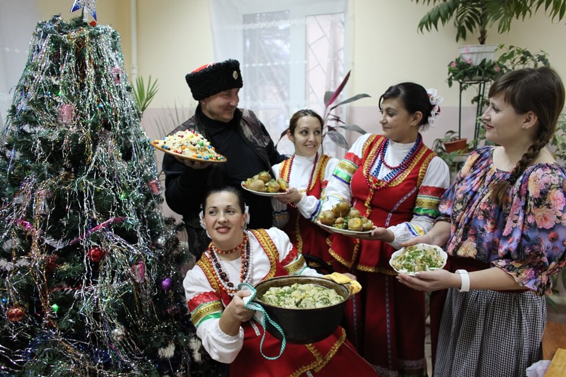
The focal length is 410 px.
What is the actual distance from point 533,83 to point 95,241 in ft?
5.41

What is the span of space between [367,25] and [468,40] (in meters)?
0.78

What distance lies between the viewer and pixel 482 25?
2.83 meters

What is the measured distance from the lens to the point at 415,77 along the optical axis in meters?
3.28

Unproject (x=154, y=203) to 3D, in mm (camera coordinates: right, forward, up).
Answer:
(-561, 1799, -64)

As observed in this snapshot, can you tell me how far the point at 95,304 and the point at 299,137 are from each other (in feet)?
4.32

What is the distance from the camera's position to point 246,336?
160cm

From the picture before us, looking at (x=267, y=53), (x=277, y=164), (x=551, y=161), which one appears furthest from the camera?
(x=267, y=53)

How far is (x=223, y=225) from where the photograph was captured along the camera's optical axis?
164 cm

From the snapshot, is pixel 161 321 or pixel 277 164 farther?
pixel 277 164

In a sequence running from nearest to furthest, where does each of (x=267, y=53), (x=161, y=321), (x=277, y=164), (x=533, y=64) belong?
(x=161, y=321)
(x=277, y=164)
(x=533, y=64)
(x=267, y=53)

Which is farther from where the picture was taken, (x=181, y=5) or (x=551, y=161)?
(x=181, y=5)

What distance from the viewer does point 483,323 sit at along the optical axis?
1.54m

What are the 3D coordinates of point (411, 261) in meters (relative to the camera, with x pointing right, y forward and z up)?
(0.50, 1.59, -0.29)

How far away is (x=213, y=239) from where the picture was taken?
1673 millimetres

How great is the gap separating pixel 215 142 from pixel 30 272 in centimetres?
98

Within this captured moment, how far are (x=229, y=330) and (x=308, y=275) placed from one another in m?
0.35

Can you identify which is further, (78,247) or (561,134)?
(561,134)

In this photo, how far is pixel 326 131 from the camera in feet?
10.9

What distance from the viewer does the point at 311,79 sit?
3.53 metres

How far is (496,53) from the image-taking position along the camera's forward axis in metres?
2.96

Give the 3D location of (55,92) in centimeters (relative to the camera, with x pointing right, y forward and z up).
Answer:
(-87, 158, 37)

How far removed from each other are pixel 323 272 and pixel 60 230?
1.22 metres
